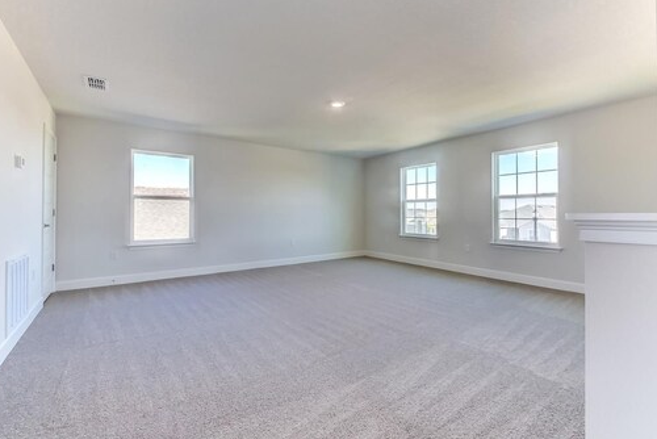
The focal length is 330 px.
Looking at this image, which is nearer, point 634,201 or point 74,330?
point 74,330

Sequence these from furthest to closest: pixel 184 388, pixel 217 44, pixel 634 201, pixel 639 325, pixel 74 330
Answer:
1. pixel 634 201
2. pixel 74 330
3. pixel 217 44
4. pixel 184 388
5. pixel 639 325

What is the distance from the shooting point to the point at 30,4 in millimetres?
1977

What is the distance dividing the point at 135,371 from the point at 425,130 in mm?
4743

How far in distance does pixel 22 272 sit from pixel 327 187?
532 cm

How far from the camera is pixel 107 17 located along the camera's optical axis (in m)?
2.11

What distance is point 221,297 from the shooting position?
13.4 feet

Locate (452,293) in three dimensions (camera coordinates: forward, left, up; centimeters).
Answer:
(429, -160, -95)

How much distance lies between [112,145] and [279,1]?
3876mm

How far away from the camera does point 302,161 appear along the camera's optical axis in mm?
6833

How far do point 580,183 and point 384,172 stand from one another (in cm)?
368

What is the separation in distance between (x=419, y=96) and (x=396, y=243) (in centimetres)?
396

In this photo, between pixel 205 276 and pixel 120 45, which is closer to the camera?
pixel 120 45

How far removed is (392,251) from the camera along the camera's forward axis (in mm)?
7154

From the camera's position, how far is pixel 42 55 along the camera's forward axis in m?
2.65

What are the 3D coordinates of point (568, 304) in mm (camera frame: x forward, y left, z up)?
(3769, -2697, -946)

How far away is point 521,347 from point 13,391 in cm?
350

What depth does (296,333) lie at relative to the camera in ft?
9.69

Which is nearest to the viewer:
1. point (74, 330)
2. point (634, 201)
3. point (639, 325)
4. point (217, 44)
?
point (639, 325)

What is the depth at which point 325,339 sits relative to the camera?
9.21ft

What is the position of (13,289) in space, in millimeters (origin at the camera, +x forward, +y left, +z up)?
(2567, 2506, -555)

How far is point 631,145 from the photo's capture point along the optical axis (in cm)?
384
